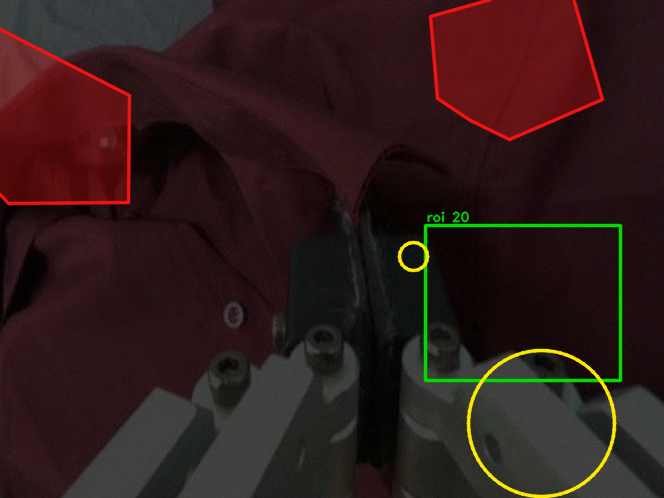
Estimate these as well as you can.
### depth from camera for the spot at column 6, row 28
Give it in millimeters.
458 mm

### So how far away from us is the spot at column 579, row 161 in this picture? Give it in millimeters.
199 mm

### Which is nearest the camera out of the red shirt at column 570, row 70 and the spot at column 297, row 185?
the spot at column 297, row 185

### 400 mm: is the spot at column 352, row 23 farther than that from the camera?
no

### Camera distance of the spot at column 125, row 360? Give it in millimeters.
263 mm

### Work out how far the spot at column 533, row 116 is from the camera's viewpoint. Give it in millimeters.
201 mm

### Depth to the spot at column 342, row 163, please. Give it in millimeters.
132 mm

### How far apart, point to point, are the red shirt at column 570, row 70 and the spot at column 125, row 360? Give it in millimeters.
250 mm

